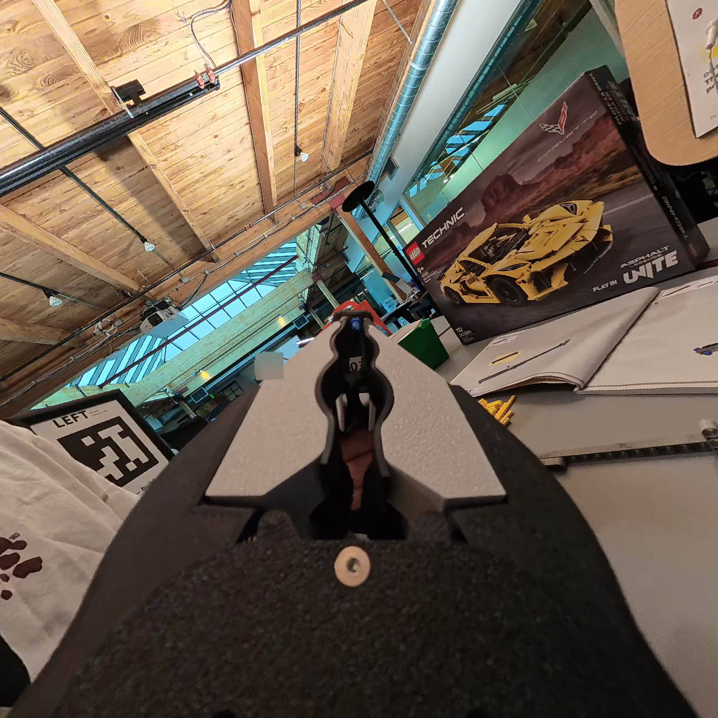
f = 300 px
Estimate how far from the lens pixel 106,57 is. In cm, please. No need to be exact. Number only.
216

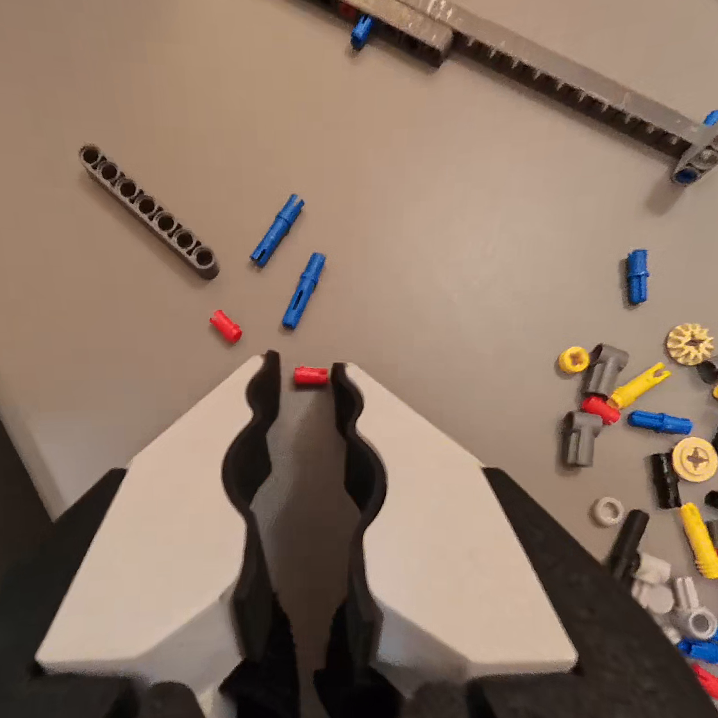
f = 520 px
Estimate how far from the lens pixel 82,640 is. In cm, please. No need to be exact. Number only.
6

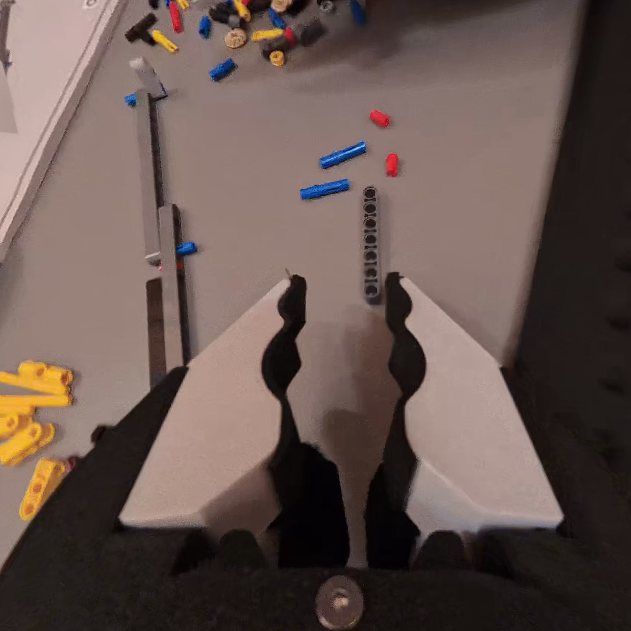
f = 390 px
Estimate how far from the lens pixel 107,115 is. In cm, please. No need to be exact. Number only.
25

